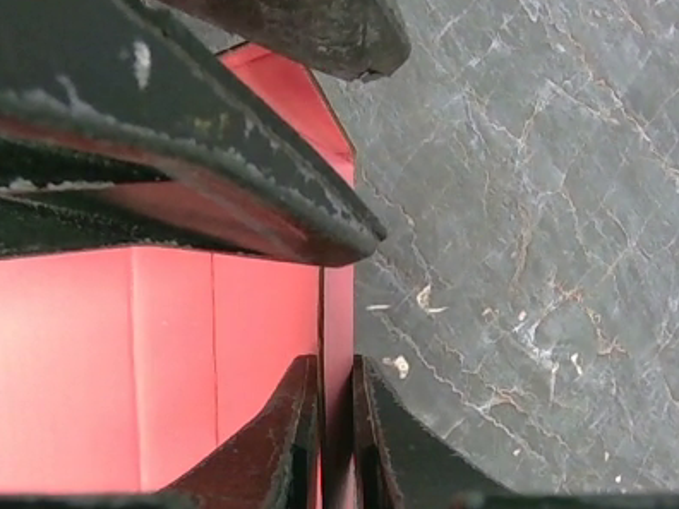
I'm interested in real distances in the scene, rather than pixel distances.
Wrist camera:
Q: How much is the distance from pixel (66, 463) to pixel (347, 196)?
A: 16.3 cm or so.
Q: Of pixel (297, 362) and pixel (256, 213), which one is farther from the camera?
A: Pixel (297, 362) is deeper.
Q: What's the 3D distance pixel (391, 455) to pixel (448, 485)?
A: Approximately 1.3 cm.
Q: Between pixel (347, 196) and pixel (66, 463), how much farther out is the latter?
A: Looks like 12.0 cm.
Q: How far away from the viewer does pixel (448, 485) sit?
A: About 7.8 cm from the camera.
